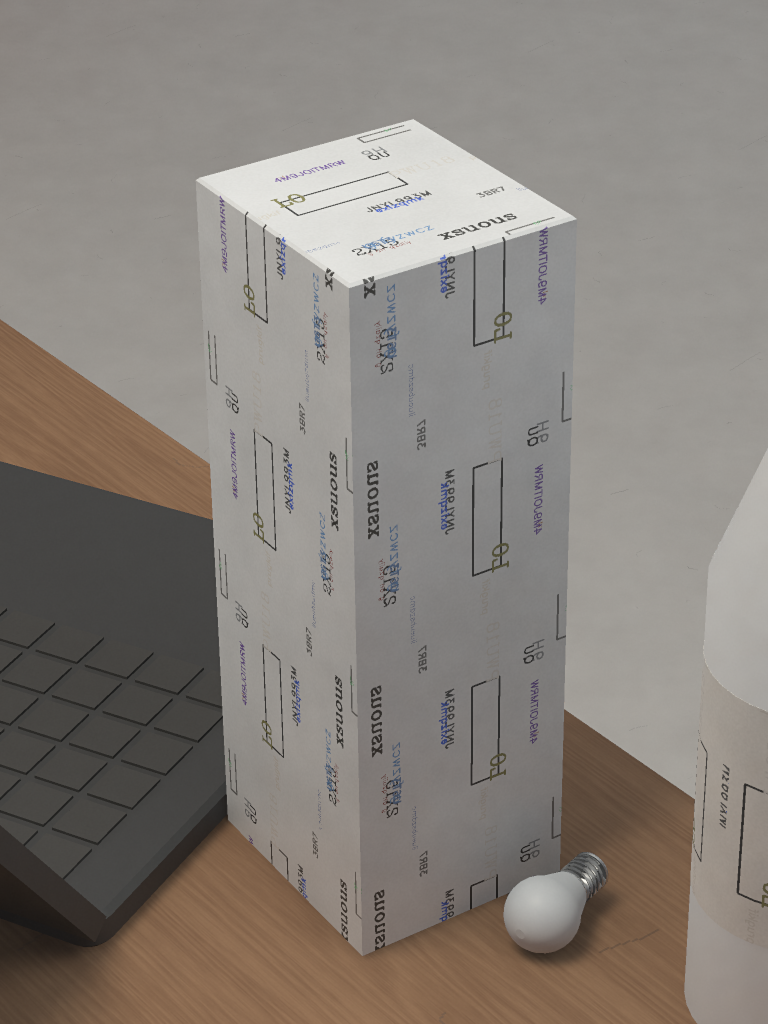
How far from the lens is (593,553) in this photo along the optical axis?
7.407 ft

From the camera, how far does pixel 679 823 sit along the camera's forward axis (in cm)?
86.0

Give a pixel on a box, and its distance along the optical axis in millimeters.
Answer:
[390,520], 739 millimeters

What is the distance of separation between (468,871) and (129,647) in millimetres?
160

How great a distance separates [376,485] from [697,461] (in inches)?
65.69

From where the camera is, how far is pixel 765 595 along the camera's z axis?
70.0cm

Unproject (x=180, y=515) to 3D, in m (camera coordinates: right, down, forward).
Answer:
(-0.071, 0.001, 0.992)

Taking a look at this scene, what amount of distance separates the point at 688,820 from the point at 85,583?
22.6cm

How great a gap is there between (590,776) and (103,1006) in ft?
0.579

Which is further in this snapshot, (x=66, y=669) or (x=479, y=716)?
(x=66, y=669)

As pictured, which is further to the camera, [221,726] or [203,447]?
[203,447]

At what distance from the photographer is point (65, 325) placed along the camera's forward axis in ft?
8.531

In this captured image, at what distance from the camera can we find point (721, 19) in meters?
3.217

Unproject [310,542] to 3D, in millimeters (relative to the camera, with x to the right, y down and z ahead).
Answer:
(-20, 8, 757)

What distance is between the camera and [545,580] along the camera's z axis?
0.782 meters

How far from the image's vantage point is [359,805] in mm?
780

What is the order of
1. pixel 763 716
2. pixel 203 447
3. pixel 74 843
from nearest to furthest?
pixel 763 716 < pixel 74 843 < pixel 203 447

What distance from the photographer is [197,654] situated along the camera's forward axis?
3.015 ft
